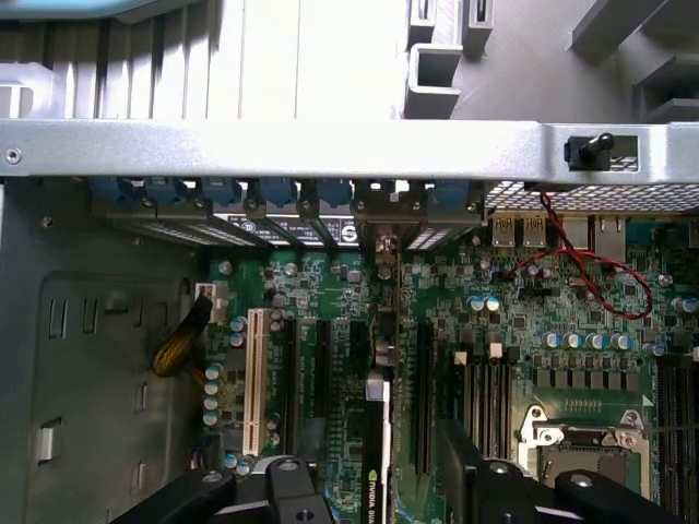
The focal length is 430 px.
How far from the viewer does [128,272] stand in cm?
19.6

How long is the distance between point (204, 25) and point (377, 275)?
0.716 feet

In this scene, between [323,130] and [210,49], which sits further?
[210,49]

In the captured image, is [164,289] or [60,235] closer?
[60,235]

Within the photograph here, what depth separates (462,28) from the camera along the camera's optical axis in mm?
281

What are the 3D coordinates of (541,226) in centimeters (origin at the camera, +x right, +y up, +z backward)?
(11.2, 2.4, -24.9)

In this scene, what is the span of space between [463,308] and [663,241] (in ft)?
0.42

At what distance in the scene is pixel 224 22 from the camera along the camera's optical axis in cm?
30.4

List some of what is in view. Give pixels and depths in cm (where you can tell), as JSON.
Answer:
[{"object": "red wire", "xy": [594, 288]}, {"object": "CPU socket", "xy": [585, 436], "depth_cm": 25.4}, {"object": "gpu", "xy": [377, 419]}]

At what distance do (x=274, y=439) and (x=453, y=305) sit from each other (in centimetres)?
13.8

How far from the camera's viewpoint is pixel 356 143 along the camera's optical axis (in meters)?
0.12

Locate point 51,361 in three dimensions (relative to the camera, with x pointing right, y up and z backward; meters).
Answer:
(-0.104, -0.033, -0.150)

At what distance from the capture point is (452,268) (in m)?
0.27

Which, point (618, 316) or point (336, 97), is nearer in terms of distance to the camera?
point (618, 316)

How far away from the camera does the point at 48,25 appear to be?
0.31 meters

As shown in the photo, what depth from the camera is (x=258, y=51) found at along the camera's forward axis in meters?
0.30

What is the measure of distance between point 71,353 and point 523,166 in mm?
168

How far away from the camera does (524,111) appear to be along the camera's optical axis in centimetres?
28.5
